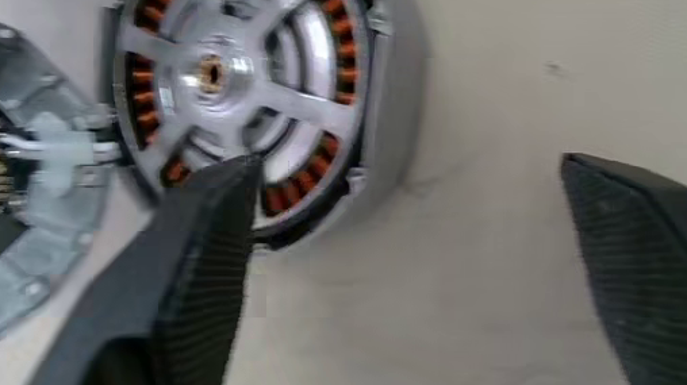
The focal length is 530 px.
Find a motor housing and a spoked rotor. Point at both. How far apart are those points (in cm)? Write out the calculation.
Motor housing: pixel (387, 57), depth: about 11.0 cm
Spoked rotor: pixel (238, 76), depth: about 12.6 cm
Difference across the image: about 3.4 cm
Depth difference = 12.6 - 11.0 = 1.6 cm
Total distance = sqrt(difference across the image^2 + depth difference^2) = sqrt(3.4^2 + 1.6^2) = 3.8 cm
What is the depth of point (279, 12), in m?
0.121
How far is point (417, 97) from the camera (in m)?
0.125
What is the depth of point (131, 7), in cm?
13.3
